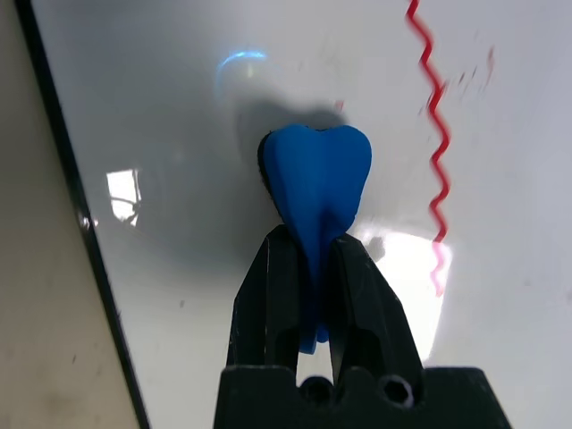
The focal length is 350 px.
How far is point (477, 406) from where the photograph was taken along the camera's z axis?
0.199 ft

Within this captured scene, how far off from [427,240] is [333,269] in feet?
0.209

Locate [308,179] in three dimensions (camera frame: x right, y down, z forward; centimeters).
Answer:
(0.8, -1.1, 10.8)

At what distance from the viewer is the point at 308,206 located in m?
0.109

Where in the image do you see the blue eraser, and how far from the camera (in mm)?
(317, 183), 109 mm

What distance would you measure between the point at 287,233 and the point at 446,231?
3.01 inches

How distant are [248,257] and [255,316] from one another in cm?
5.9

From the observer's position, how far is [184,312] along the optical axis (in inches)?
5.59

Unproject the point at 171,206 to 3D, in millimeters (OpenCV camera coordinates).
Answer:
(-40, -3, 128)

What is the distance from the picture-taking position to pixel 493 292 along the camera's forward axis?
16.1 centimetres

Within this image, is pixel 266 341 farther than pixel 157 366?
No

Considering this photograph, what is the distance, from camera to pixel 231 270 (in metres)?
0.140

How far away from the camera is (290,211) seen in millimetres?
108

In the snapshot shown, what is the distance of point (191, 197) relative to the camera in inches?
5.05

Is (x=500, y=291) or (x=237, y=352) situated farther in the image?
(x=500, y=291)

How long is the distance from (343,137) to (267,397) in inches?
3.12

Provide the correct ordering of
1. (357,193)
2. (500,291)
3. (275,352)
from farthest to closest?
(500,291), (357,193), (275,352)

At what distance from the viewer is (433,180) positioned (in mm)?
138
